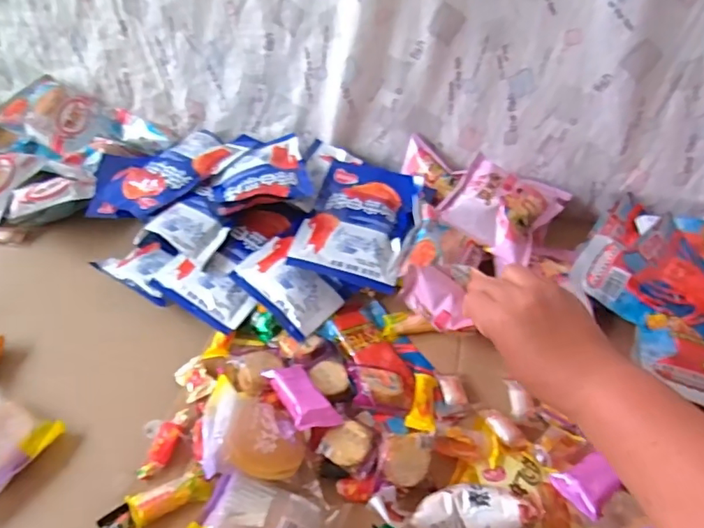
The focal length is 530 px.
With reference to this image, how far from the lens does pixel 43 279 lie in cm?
62.5

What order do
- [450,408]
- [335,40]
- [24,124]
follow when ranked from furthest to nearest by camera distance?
1. [24,124]
2. [335,40]
3. [450,408]

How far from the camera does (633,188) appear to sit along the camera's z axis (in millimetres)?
644

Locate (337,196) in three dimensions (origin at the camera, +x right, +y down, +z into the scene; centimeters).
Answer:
(-1.7, -8.0, 63.1)

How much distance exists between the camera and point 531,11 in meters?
0.542

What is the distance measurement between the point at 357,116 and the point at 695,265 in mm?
424

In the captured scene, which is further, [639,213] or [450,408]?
[639,213]

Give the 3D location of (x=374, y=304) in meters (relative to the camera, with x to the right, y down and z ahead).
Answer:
(0.026, 0.046, 0.598)

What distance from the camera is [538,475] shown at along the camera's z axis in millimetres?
456

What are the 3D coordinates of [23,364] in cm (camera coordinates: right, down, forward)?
(-33.9, 10.3, 54.6)

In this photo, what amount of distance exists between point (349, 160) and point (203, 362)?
12.42 inches

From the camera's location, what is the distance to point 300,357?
1.768 feet

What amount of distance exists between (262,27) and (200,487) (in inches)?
20.09

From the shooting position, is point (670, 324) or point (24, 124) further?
point (24, 124)

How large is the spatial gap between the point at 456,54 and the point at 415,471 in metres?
0.439

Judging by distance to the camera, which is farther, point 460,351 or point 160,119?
point 160,119

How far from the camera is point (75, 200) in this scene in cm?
65.7

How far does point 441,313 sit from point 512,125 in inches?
10.96

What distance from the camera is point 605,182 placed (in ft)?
2.124

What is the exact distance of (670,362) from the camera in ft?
1.692

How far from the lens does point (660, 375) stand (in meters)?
0.512

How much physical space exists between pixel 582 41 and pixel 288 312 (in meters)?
0.416

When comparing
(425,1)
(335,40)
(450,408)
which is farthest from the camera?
(335,40)
